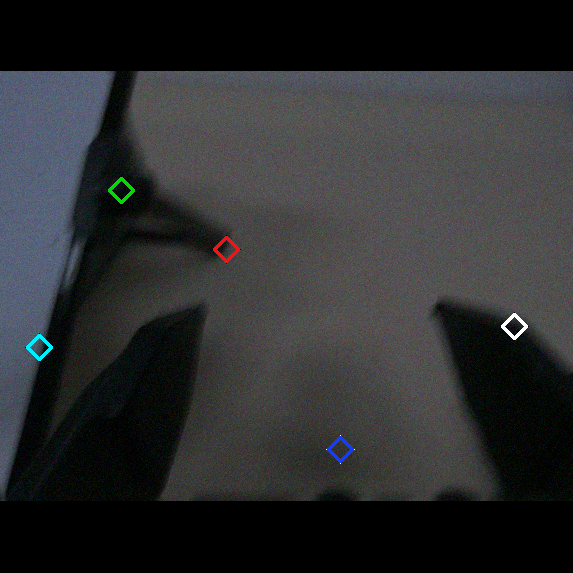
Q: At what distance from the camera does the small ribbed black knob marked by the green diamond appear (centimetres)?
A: 11.2 cm
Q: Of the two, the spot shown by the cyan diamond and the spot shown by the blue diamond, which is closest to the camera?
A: the spot shown by the cyan diamond
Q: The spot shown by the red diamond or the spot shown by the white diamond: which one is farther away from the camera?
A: the spot shown by the red diamond
